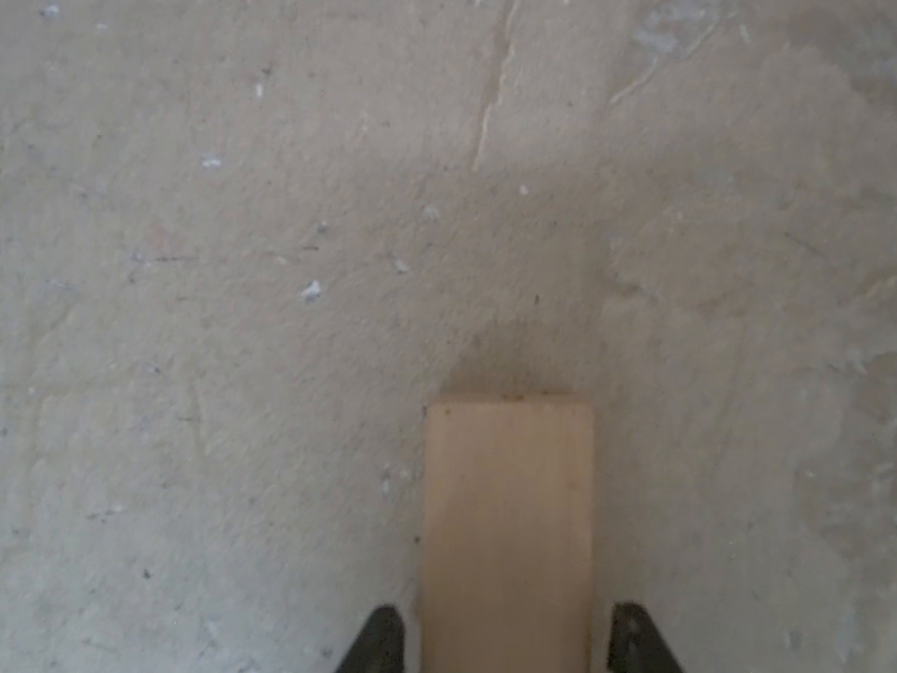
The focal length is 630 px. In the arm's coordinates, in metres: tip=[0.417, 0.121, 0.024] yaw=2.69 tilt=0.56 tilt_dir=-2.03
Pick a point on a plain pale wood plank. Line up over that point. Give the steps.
Plain pale wood plank: at (528, 549)
Where the gripper would land: (497, 647)
Error right in the picture ≈ 0.005 m
Error up in the picture ≈ 0.016 m
Picture right, in the arm's axes = (cos(yaw), sin(yaw)) = (cos(2.69), sin(2.69)) = (-0.900, 0.436)
Picture up, in the arm's axes = (-sin(yaw), cos(yaw)) = (-0.436, -0.900)
Move = error right * picture right + error up * picture up = 0.005 * (-0.900, 0.436) + 0.016 * (-0.436, -0.900) = (-0.011, -0.012) m
Goal = tip + move = (0.417, 0.121) + (-0.011, -0.012) = (0.406, 0.109) m
Length of the move = sqrt((-0.011)^2 + (-0.012)^2) = 0.016 m
Lined up already (within 0.02 m)? 0.016 < 0.02, so yes
